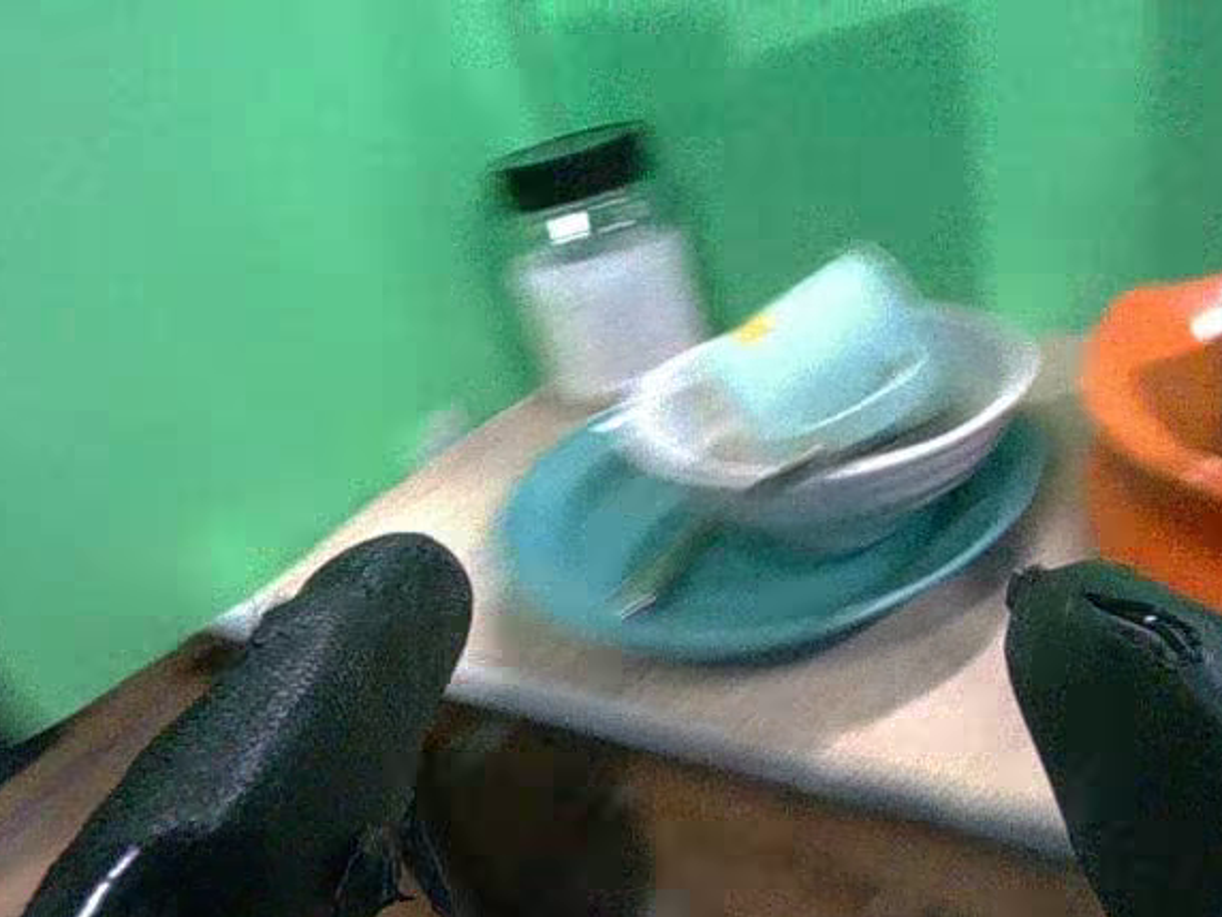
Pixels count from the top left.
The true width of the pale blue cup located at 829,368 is 0.07 metres.
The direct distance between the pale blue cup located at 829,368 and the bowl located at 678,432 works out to 0.07 metres.
